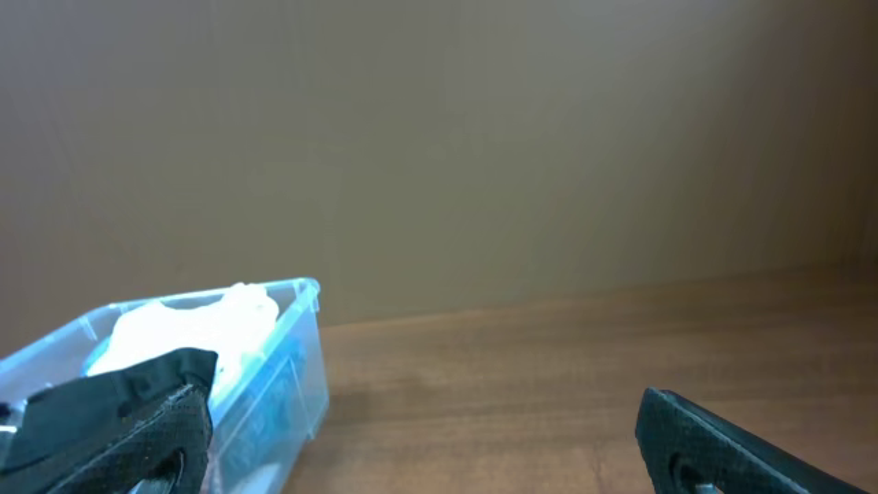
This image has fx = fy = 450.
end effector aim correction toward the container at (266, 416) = 137 millimetres left / 203 millimetres down
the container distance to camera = 357 millimetres
